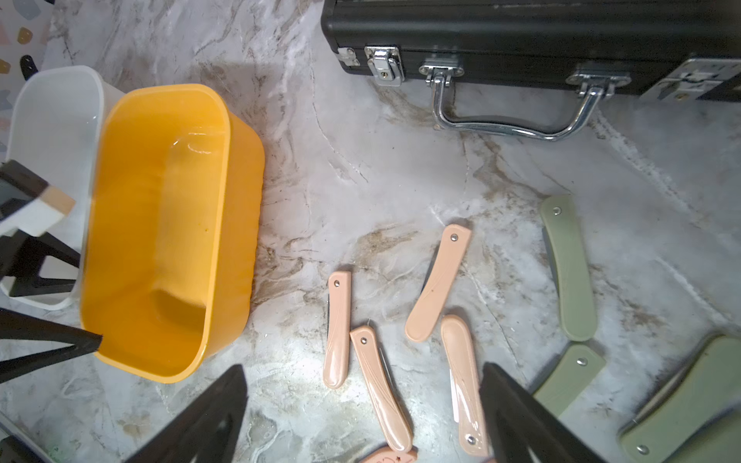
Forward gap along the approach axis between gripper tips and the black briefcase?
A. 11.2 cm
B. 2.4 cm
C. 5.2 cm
A.
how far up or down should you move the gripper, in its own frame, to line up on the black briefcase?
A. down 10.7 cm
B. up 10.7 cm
B.
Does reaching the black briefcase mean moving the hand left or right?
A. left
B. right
B.
